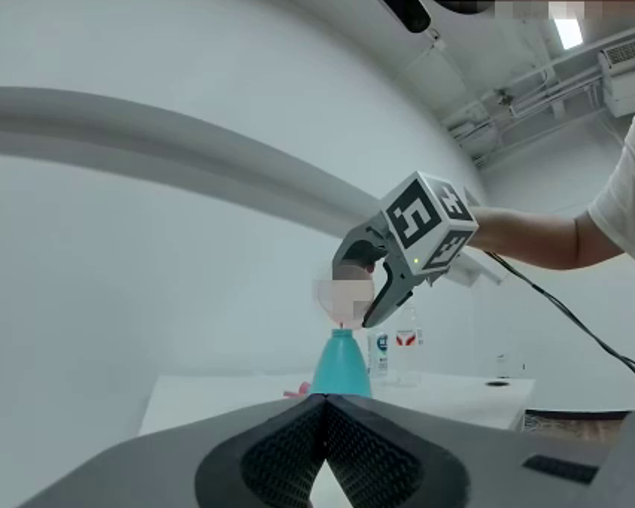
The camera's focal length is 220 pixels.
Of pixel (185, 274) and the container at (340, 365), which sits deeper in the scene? Pixel (185, 274).
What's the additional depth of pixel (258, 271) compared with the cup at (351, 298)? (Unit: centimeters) 49.3 centimeters.
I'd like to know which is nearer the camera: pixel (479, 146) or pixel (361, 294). Pixel (361, 294).
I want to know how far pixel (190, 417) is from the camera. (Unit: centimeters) 25.3 centimeters.
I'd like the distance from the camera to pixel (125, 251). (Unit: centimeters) 56.5 centimeters.
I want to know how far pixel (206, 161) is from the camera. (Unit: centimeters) 78.9 centimeters.
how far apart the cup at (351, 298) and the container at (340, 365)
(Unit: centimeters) 9.3 centimeters.
